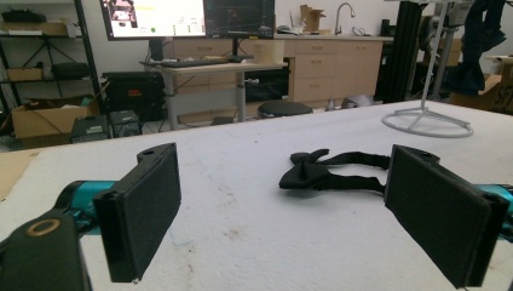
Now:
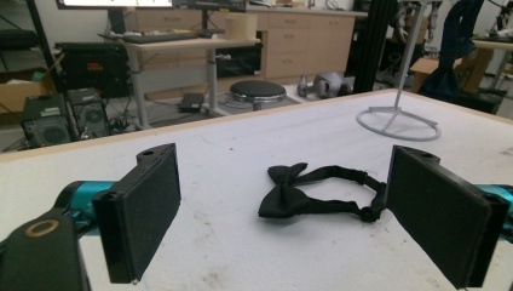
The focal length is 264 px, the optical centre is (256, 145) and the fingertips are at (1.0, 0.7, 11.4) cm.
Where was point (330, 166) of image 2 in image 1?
[353, 152]
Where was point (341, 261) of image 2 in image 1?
[361, 227]
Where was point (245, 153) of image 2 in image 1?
[269, 144]
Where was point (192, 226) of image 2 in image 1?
[216, 195]
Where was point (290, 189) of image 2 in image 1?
[311, 165]
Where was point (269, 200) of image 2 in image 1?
[289, 174]
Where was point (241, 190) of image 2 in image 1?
[263, 171]
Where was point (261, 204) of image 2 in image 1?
[282, 177]
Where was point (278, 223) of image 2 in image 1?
[299, 196]
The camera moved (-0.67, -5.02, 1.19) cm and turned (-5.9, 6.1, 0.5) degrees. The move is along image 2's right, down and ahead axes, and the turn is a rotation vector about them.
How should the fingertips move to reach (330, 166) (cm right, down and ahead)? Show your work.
Same point in image 1: (353, 152)
Lens distortion: small
Without the rotation = (353, 152) rotated by (5.9, -6.1, -0.5) degrees = (322, 124)
Shift in y = 124 − 166 = -42 px
Pixels from centre = 124 − 145 = -21 px
Depth = (focal length × move down − pixels from centre × move ahead) ÷ shift = (264 × (-5.02) − (-21) × 1.19) ÷ (-42) = (-1325.28 − (-24.99)) ÷ (-42) = -1300.29 ÷ (-42) = 31.0 cm
Right of the camera = (x − centre x) × depth ÷ focal length = (330 − 256) × 31.0 ÷ 264 = 8.7 cm
Down from the camera = (y − centre y) × depth ÷ focal length = (166 − 145) × 31.0 ÷ 264 = 2.5 cm
Offset = (right, down, depth) − fingertips = (8.7, 2.5, 31.0) − (1.0, 0.7, 11.4) = (7.7, 1.8, 19.6) cm
Between the fingers? no
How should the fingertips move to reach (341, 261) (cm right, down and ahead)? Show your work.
Same point in image 1: (361, 227)
Lens distortion: small
Without the rotation = (361, 227) rotated by (5.9, -6.1, -0.5) degrees = (328, 195)
Shift in y = 195 − 261 = -66 px
Pixels from centre = 195 − 145 = 50 px
Depth = (focal length × move down − pixels from centre × move ahead) ÷ shift = (264 × (-5.02) − 50 × 1.19) ÷ (-66) = (-1325.28 − 59.5) ÷ (-66) = -1384.78 ÷ (-66) = 21.0 cm
Right of the camera = (x − centre x) × depth ÷ focal length = (341 − 256) × 21.0 ÷ 264 = 6.8 cm
Down from the camera = (y − centre y) × depth ÷ focal length = (261 − 145) × 21.0 ÷ 264 = 9.2 cm
Offset = (right, down, depth) − fingertips = (6.8, 9.2, 21.0) − (1.0, 0.7, 11.4) = (5.8, 8.5, 9.6) cm
Between the fingers? no
